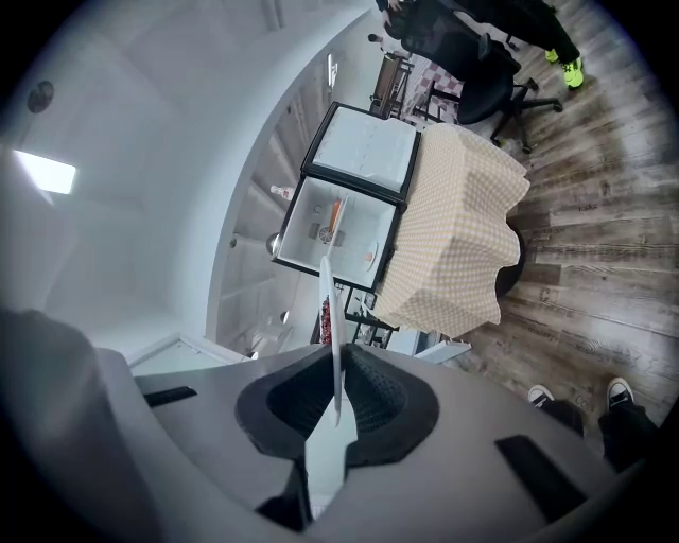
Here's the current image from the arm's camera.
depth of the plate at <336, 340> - 9.8cm
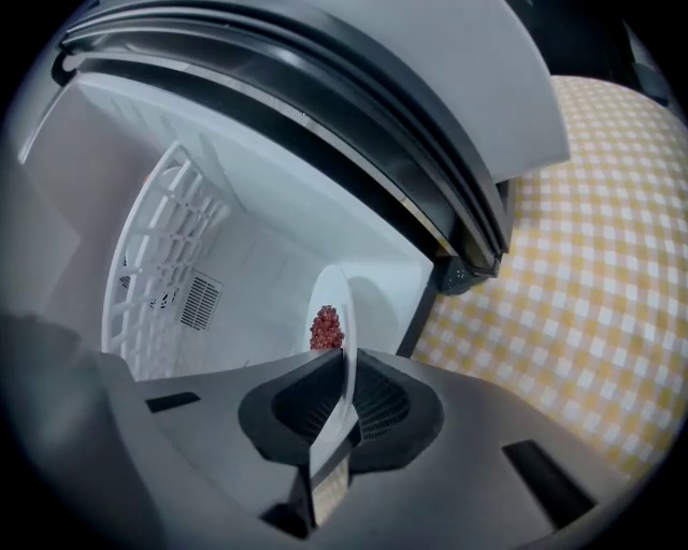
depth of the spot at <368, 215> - 10.6cm
